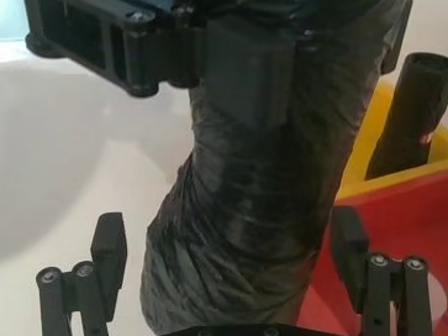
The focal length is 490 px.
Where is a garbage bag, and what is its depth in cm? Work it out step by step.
Location: (430, 77)
Edge pixels: (389, 111), (436, 127)
Span in pixels = √((436 - 389)² + (127 - 111)²) = 50 px
True span ≈ 4.4 cm
Distance from the camera = focal length · true span / span in pixels = 490 · 4.4 / 50 = 43.1 cm
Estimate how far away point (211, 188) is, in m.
0.14
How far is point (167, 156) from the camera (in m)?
0.54
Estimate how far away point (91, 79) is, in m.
0.65
